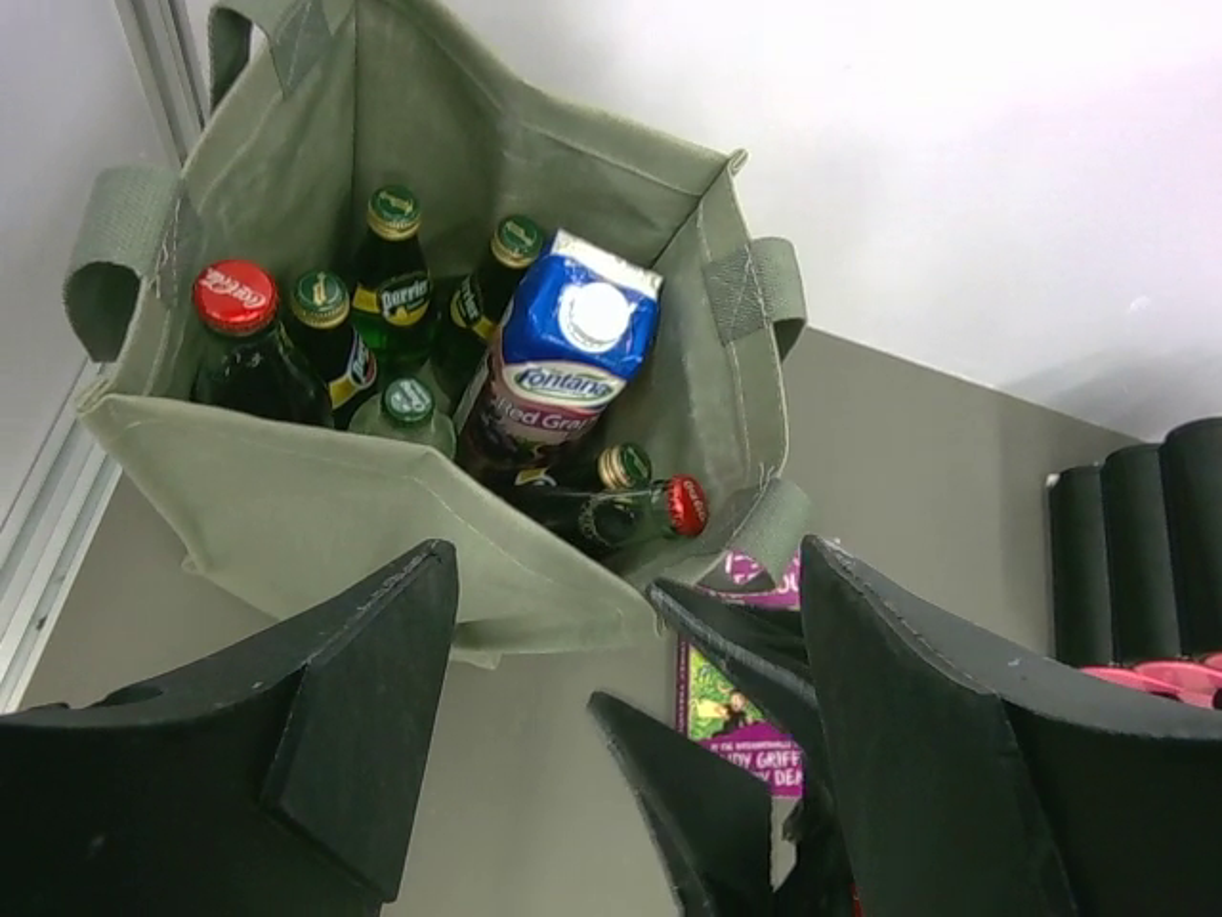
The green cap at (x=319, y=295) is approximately 1 in in width.
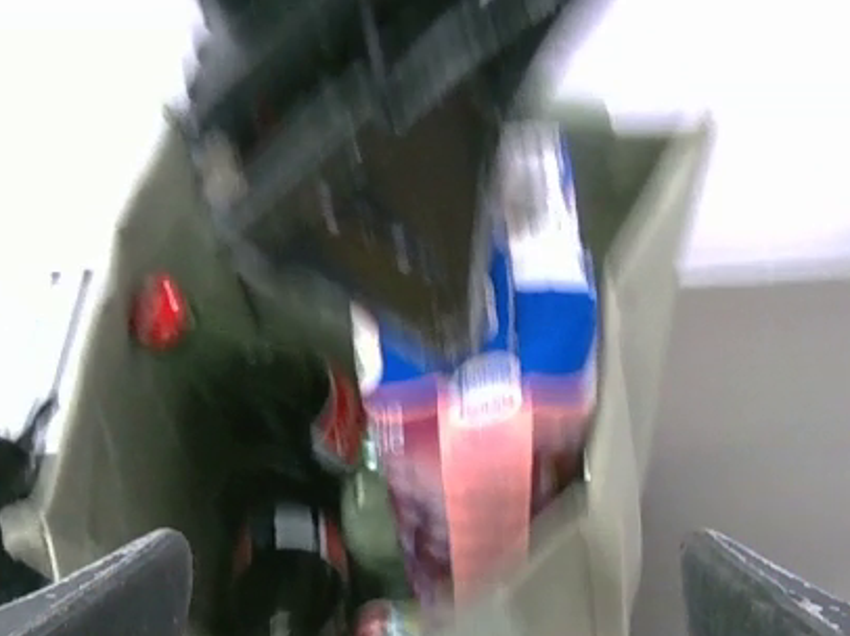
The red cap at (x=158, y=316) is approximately 1 in in width.
